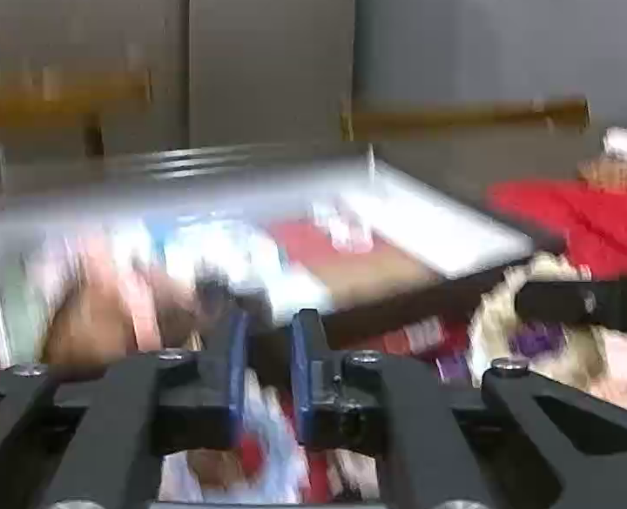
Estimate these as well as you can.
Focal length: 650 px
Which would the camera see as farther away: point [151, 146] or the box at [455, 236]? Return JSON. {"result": "point [151, 146]"}
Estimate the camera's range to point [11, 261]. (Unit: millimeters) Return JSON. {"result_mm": 384}
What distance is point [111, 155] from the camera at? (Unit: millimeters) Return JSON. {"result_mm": 1492}
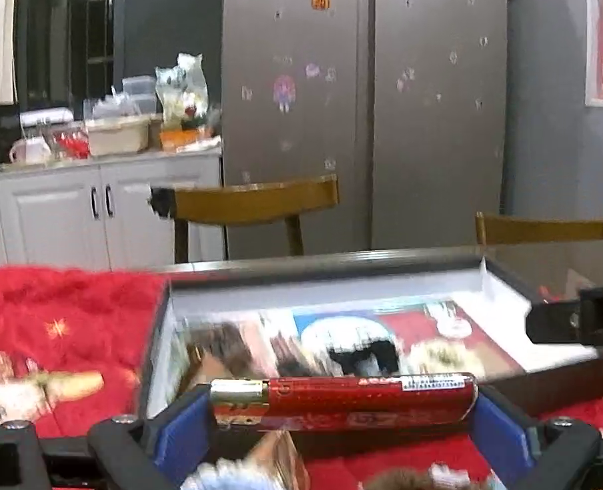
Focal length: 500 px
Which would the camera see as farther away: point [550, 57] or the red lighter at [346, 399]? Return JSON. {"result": "point [550, 57]"}
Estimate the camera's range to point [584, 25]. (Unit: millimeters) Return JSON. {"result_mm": 1211}
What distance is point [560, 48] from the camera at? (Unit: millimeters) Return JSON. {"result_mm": 1332}
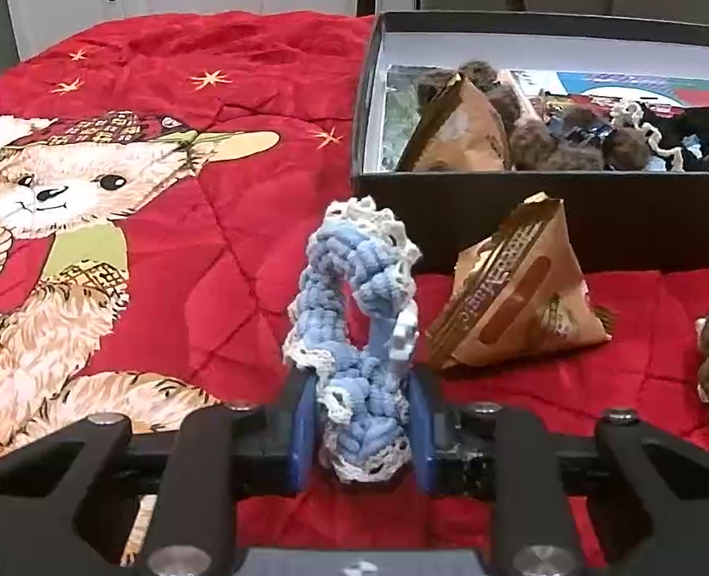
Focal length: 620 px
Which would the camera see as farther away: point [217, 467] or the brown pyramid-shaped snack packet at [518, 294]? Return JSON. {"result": "brown pyramid-shaped snack packet at [518, 294]"}
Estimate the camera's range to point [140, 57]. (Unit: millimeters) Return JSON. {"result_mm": 460}
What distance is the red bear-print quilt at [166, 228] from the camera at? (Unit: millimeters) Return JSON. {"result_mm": 261}
